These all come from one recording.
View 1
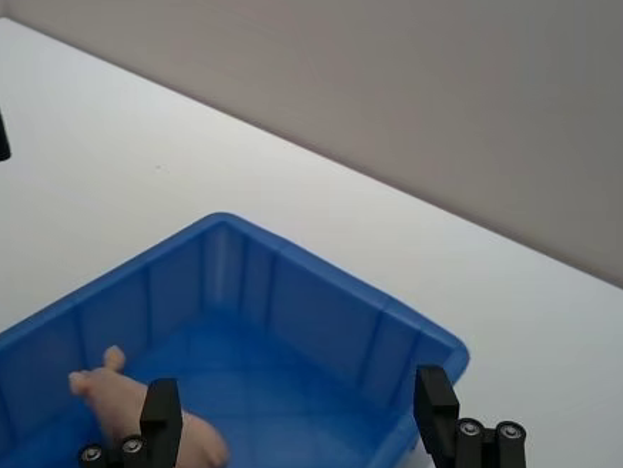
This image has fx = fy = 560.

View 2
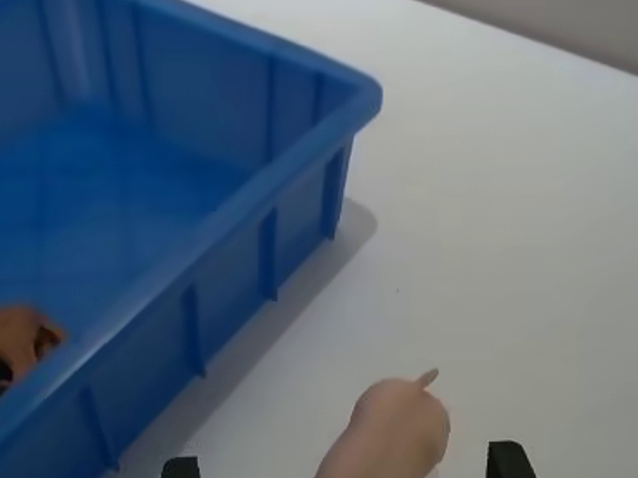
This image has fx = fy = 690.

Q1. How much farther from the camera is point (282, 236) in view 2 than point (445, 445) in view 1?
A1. 4.5 in.

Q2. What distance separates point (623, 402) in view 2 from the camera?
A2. ~10.3 in.

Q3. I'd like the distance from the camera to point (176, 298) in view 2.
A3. ~8.3 in.

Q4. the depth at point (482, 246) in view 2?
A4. ~12.6 in.

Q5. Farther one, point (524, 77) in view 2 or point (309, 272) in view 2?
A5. Point (524, 77) in view 2.

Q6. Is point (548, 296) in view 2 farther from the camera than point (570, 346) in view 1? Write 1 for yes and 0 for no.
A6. 0

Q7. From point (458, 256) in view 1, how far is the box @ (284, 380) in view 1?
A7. ~8.5 in.

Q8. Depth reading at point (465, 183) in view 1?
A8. ~21.0 in.

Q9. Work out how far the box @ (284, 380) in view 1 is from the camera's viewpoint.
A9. ~13.6 in.

